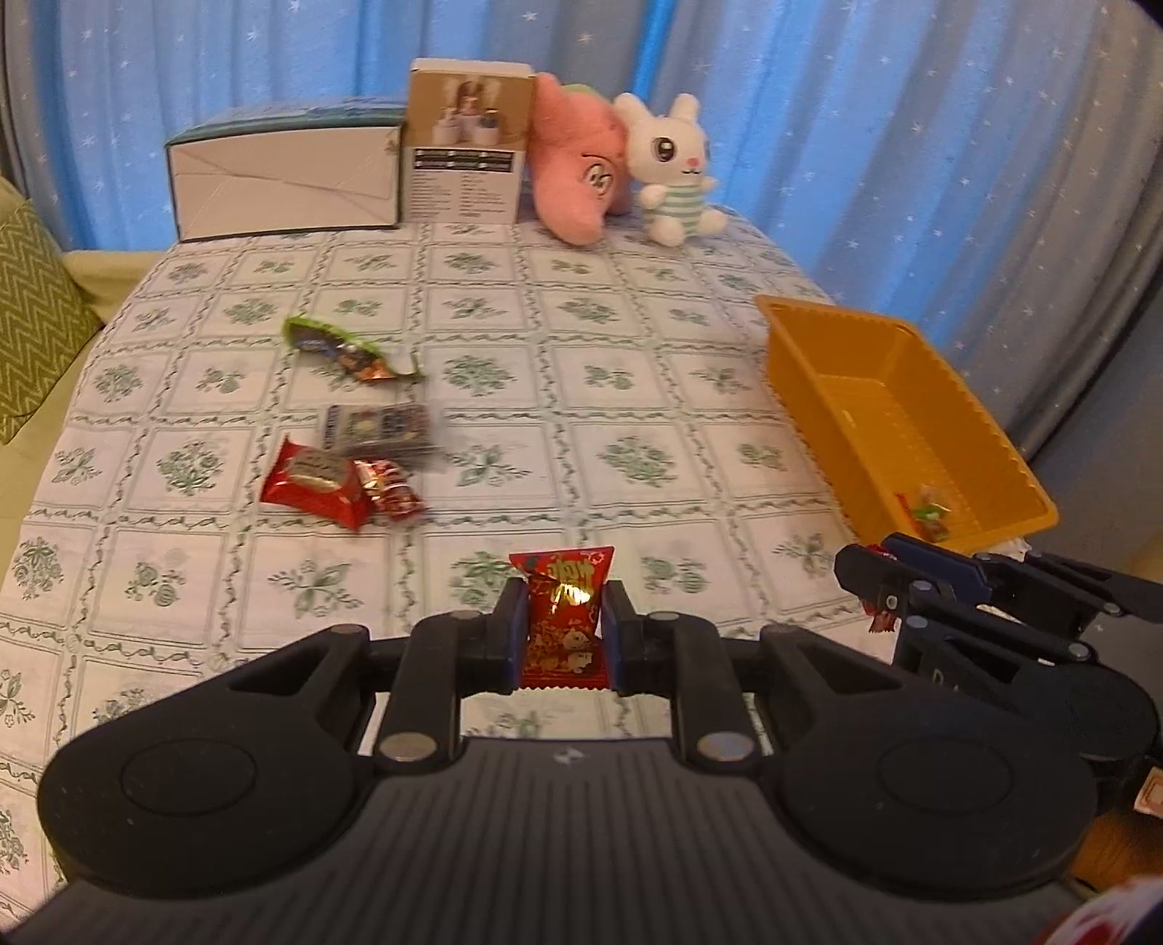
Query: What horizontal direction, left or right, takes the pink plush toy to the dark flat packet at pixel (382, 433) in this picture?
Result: Left
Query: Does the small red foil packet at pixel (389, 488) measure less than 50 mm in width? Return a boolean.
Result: True
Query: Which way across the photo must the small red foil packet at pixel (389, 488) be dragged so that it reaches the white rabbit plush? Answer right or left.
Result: Right
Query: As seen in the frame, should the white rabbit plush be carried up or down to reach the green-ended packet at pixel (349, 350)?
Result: Down
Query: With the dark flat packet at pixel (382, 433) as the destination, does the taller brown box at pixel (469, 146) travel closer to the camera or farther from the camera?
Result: Closer
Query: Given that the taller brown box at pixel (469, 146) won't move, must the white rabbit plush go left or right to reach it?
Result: Left
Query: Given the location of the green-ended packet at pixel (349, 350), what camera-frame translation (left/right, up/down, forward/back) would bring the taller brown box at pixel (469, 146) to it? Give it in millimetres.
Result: Left: 48 mm, down: 259 mm, back: 152 mm
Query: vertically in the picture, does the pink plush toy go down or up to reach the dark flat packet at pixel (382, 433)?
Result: Down
